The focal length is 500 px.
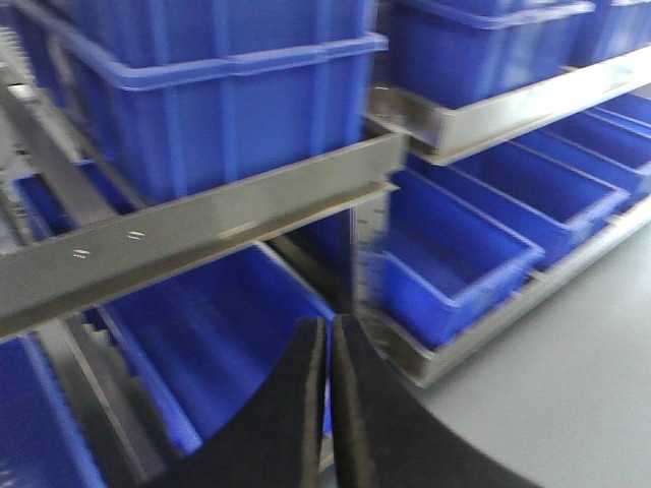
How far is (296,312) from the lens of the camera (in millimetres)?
1106

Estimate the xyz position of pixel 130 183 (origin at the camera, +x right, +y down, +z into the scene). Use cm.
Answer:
(-24.8, -5.6, 64.7)

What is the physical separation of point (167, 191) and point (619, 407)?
1309mm

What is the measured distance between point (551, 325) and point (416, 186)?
587 millimetres

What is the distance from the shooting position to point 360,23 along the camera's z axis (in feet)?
2.131

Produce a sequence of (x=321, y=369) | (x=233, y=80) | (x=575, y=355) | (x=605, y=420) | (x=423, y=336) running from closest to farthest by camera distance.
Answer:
1. (x=321, y=369)
2. (x=233, y=80)
3. (x=423, y=336)
4. (x=605, y=420)
5. (x=575, y=355)

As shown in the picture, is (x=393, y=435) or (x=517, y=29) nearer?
(x=393, y=435)

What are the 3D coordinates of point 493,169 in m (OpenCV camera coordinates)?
(0.561, -0.195, 1.693)

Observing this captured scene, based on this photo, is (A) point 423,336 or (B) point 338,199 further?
(A) point 423,336

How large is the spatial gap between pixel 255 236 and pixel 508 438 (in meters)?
0.943

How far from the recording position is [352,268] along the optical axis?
3.245 ft

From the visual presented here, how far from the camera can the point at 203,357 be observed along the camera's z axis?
110.5 cm

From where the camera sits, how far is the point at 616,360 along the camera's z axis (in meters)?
1.450

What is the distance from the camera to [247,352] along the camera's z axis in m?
1.123

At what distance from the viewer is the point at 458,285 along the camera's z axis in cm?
134.2

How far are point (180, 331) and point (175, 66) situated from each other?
76.2cm

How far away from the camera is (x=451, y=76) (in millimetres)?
892
